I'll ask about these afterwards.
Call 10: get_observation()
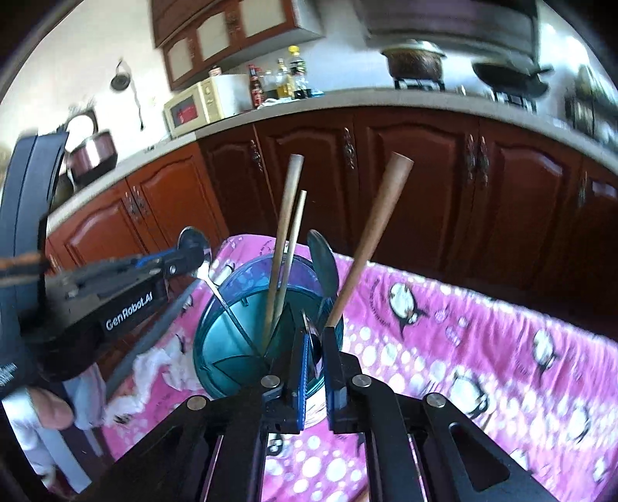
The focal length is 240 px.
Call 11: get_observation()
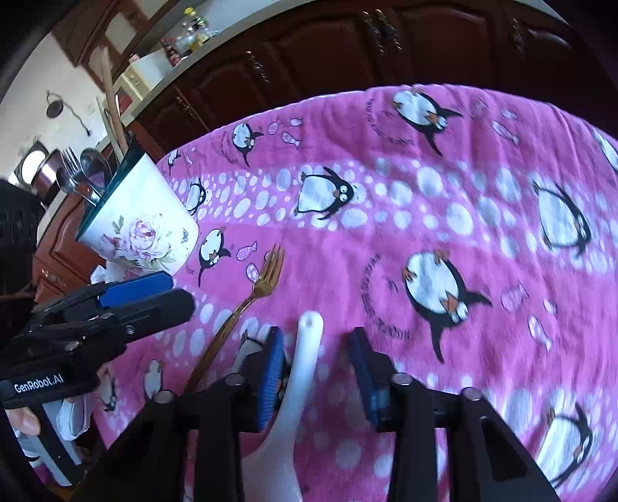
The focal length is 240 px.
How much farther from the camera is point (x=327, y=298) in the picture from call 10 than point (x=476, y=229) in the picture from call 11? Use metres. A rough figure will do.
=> 0.05 metres
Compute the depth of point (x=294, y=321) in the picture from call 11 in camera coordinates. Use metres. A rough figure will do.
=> 0.14 metres
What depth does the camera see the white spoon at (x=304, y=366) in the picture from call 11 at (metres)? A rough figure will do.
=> 0.12 metres
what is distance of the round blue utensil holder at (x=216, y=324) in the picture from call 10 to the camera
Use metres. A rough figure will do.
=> 0.19 metres
